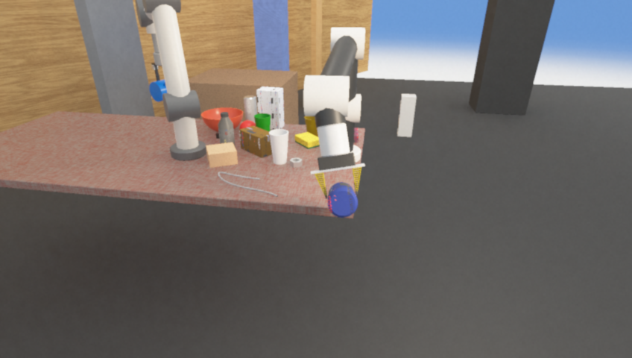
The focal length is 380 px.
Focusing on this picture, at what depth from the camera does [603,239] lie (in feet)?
6.623

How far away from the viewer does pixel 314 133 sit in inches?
61.76

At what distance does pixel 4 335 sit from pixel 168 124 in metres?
1.027

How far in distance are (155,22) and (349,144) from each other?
759mm

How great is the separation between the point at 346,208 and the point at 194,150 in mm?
725

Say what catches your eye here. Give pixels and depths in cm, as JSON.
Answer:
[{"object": "cup", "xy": [279, 145], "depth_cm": 129.8}, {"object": "bottle", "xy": [226, 129], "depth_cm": 140.9}, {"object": "box", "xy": [256, 141], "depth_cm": 137.7}]

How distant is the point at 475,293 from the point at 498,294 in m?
0.098

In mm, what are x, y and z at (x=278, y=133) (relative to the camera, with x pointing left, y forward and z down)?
(133, 1339, -163)

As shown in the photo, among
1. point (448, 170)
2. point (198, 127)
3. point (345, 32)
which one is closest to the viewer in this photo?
point (345, 32)

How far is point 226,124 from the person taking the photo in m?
1.404

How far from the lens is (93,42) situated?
2.226 metres

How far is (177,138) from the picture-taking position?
4.453 ft

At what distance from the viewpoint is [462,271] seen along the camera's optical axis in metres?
1.781

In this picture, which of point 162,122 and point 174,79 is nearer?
point 174,79

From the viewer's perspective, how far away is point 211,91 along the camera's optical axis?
8.683 feet

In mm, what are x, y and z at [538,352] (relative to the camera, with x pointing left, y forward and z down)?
(-814, 1381, 634)

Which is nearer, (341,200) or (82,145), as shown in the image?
(341,200)

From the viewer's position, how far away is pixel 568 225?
2.133 metres
